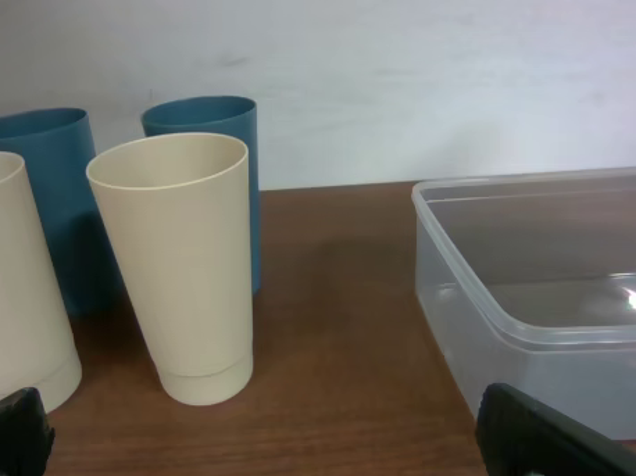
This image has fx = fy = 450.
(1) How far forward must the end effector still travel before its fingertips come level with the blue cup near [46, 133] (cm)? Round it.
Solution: 26 centimetres.
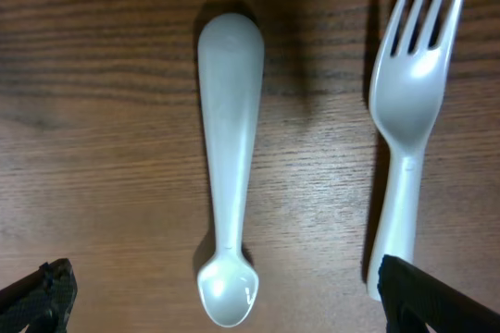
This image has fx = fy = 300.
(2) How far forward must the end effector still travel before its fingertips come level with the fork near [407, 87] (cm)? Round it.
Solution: 4 centimetres.
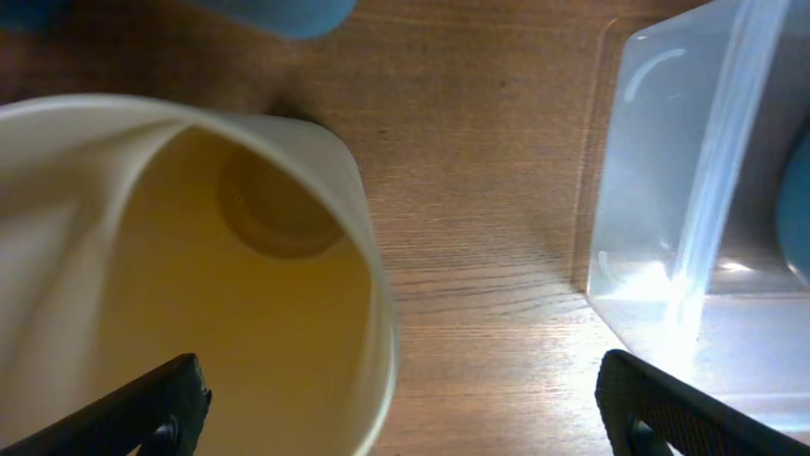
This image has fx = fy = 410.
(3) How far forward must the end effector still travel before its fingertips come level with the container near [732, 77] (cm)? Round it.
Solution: 7 centimetres.
